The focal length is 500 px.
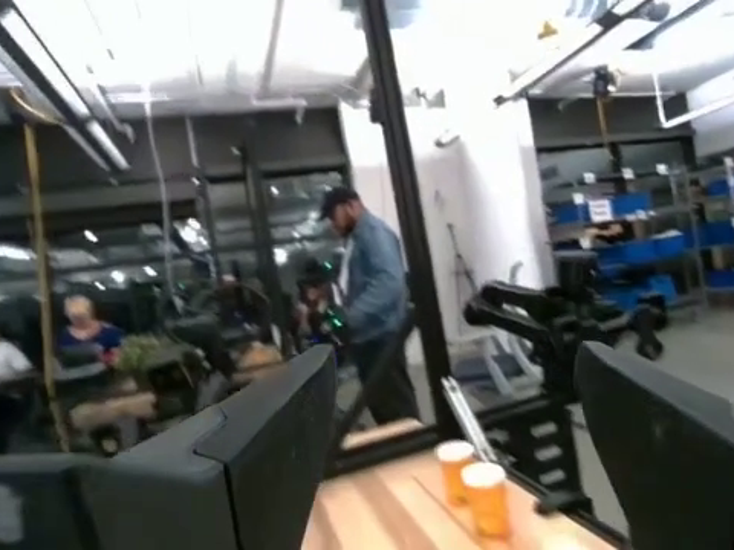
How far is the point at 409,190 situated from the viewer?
0.814 meters

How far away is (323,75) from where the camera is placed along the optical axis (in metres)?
4.310

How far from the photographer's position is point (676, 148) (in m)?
4.973

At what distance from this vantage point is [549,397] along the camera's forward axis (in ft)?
2.947

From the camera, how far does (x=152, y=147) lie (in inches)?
173.53

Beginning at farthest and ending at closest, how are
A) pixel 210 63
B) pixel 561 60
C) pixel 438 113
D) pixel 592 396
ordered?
1. pixel 438 113
2. pixel 210 63
3. pixel 561 60
4. pixel 592 396

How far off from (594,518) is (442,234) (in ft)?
12.686

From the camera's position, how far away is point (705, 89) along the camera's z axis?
4.780 m

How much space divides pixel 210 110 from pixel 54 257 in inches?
68.75

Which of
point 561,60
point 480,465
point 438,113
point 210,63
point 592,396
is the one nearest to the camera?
point 592,396

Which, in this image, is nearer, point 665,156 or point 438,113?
point 438,113

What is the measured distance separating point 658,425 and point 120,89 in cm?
474.0

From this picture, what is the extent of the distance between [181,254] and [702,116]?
5.293 m

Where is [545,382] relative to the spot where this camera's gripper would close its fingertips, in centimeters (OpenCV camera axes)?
(32.5, 18.9, 82.0)

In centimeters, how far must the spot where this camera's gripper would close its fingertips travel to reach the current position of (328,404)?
3.0

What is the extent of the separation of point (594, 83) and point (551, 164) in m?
0.909

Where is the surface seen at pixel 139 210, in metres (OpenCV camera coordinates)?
(-1.874, -0.539, 4.316)

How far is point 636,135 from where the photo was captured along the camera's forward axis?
494.9cm

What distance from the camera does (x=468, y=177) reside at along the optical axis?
13.560 feet

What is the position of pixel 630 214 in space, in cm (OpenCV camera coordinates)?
(264.0, -60.6, 471.4)

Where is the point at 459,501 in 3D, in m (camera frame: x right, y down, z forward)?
(0.116, 0.283, 0.602)

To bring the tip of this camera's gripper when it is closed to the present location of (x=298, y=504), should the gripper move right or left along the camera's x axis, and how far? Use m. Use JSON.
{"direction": "left", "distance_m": 0.032}

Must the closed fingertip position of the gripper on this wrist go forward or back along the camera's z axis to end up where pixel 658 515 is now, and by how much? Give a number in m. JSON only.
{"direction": "back", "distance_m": 0.036}

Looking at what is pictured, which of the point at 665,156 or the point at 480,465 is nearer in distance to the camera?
the point at 480,465

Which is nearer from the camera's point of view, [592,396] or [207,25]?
[592,396]

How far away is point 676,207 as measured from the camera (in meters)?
4.815

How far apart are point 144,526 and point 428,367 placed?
784 millimetres
